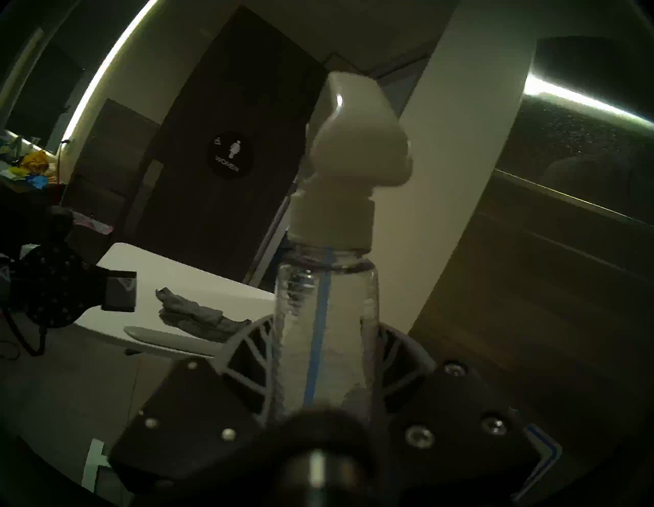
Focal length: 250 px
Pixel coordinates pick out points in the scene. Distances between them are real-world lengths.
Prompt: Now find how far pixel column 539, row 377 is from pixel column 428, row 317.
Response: 10.6 centimetres

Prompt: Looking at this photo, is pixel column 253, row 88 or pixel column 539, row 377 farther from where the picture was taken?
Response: pixel column 253, row 88

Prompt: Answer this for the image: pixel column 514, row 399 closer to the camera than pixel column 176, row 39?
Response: yes

